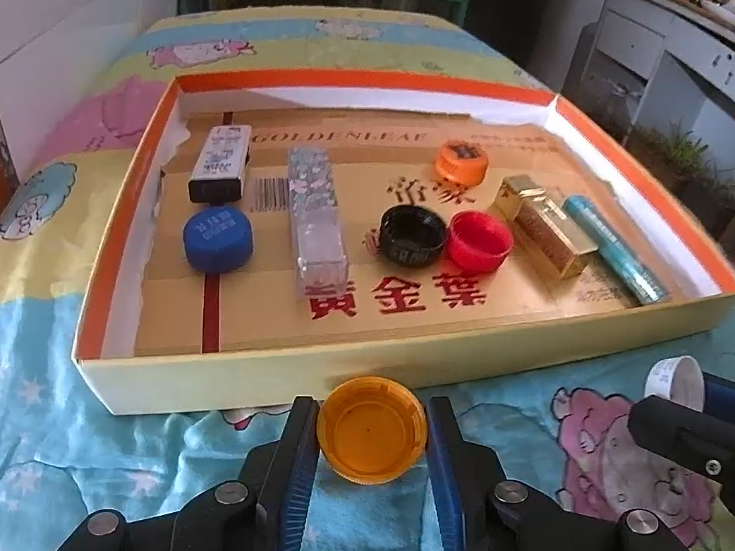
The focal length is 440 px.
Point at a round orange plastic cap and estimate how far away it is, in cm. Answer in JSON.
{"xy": [371, 438], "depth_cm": 12.1}
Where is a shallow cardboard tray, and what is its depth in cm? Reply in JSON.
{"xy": [398, 364], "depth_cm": 13.2}
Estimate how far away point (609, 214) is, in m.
0.25
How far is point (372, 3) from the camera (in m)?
1.80
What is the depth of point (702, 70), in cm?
88.9
